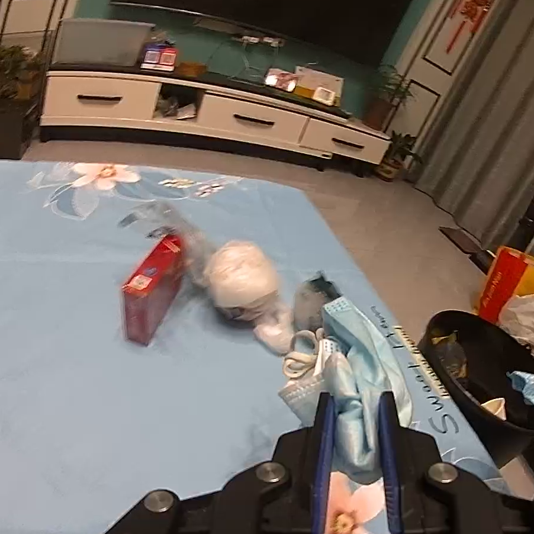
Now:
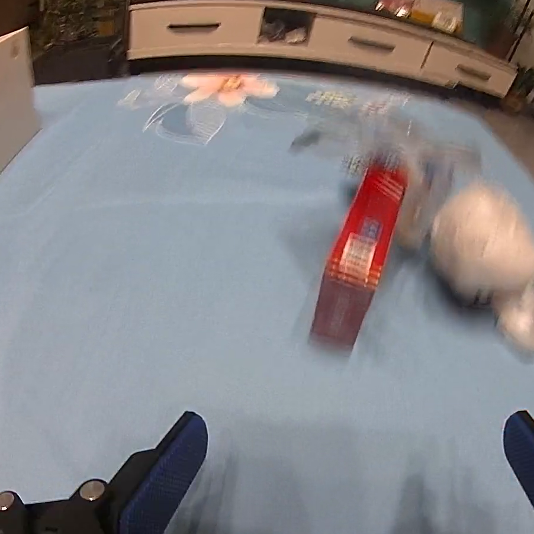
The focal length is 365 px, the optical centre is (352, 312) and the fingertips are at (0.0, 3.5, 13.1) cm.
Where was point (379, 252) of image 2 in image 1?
[151, 281]
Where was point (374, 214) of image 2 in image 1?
[155, 262]
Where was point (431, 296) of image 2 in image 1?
[208, 316]
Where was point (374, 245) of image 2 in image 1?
[149, 278]
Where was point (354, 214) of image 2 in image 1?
[144, 262]
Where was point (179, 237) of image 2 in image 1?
[60, 280]
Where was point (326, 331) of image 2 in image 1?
[130, 331]
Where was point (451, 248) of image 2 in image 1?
[208, 281]
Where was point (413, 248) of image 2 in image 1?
[204, 288]
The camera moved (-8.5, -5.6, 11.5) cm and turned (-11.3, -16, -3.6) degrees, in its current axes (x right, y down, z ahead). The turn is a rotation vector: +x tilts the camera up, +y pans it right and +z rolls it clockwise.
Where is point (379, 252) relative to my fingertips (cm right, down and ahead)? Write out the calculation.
Same point in image 1: (151, 281)
Lens distortion: too large to triangulate
Estimated depth ≈ 14.7 cm
Right of the camera = (x − centre x) × depth ÷ focal length = (379 − 352) × 14.7 ÷ 365 = 1.1 cm
Down from the camera = (y − centre y) × depth ÷ focal length = (252 − 312) × 14.7 ÷ 365 = -2.4 cm
From the fingertips = (right, down, depth) − fingertips = (1.1, -2.4, 14.7) − (0.0, 3.5, 13.1) = (1.1, -5.9, 1.6) cm
Between the fingers? no
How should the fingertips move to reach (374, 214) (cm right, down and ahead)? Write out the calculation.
Same point in image 1: (155, 262)
Lens distortion: too large to triangulate
Estimated depth ≈ 16.0 cm
Right of the camera = (x − centre x) × depth ÷ focal length = (374 − 352) × 16.0 ÷ 365 = 1.0 cm
Down from the camera = (y − centre y) × depth ÷ focal length = (214 − 312) × 16.0 ÷ 365 = -4.3 cm
From the fingertips = (right, down, depth) − fingertips = (1.0, -4.3, 16.0) − (0.0, 3.5, 13.1) = (1.0, -7.8, 2.9) cm
Between the fingers? no
